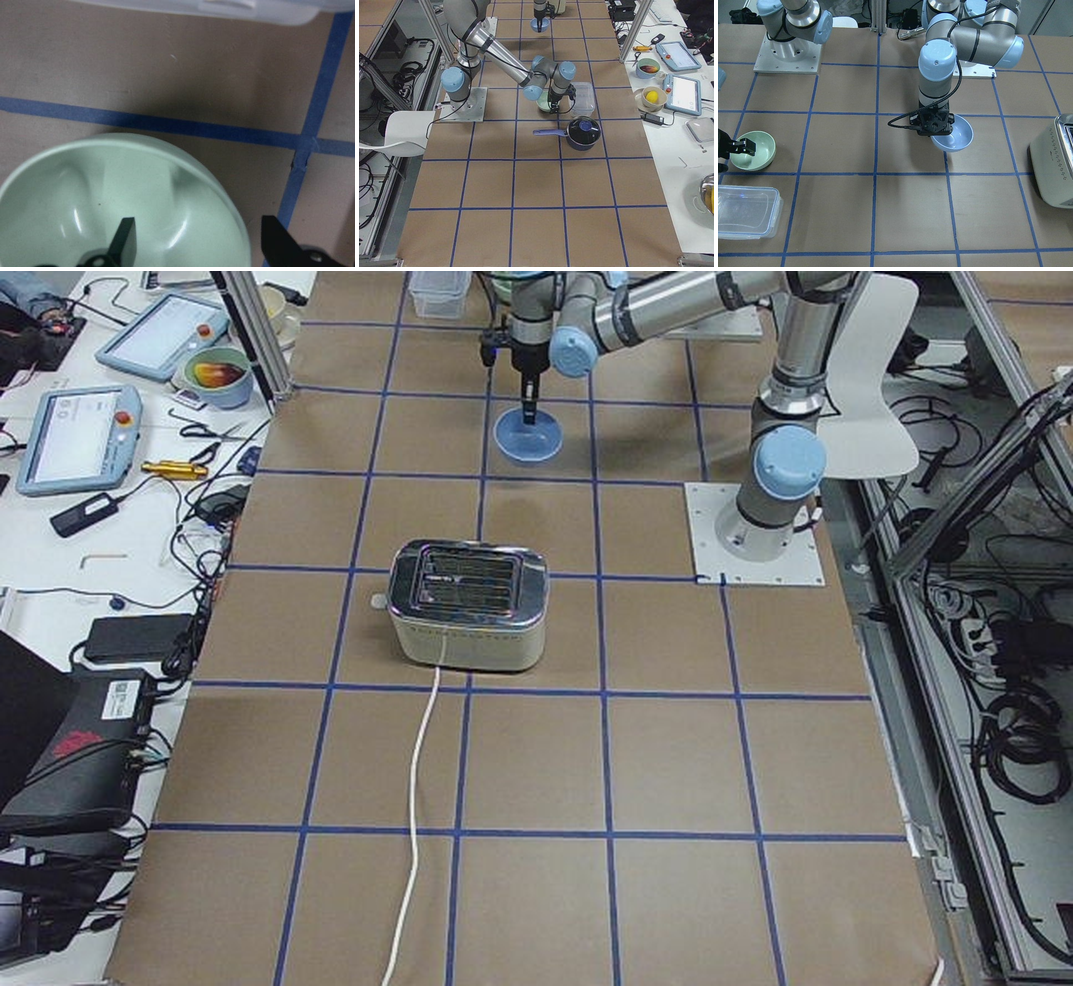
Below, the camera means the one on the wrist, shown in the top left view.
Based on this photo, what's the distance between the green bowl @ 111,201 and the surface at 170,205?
4.3 centimeters
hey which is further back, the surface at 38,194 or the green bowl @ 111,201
the green bowl @ 111,201
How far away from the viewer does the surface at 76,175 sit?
17.1 centimeters
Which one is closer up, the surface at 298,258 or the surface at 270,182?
the surface at 298,258
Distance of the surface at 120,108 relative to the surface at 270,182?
11.1 centimeters
